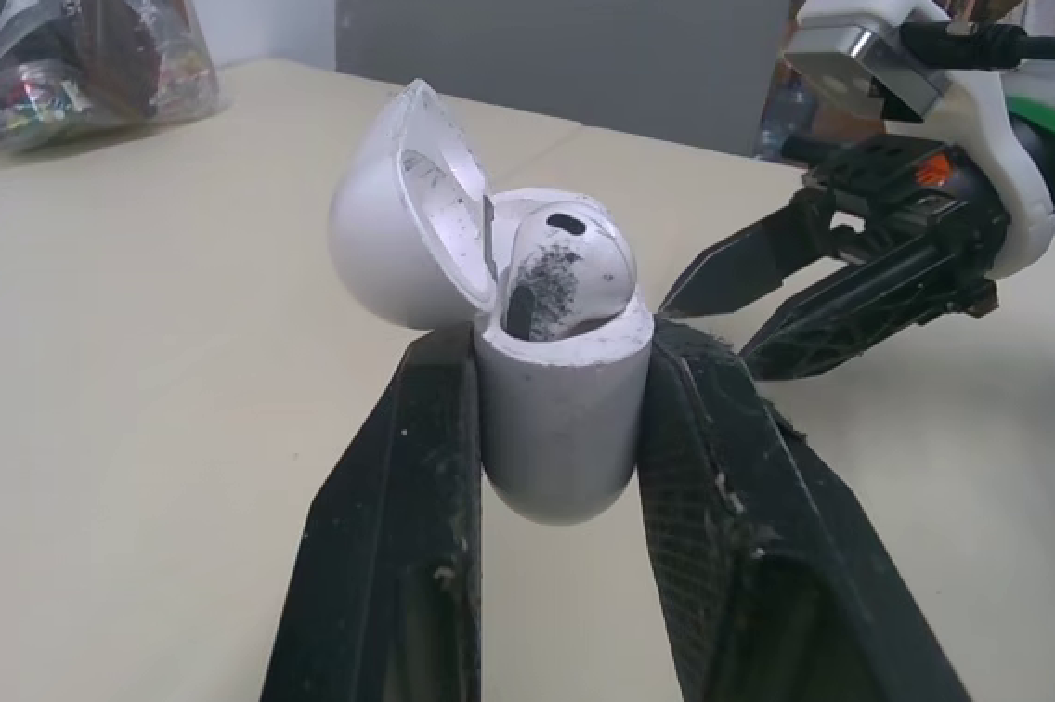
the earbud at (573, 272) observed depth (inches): 3
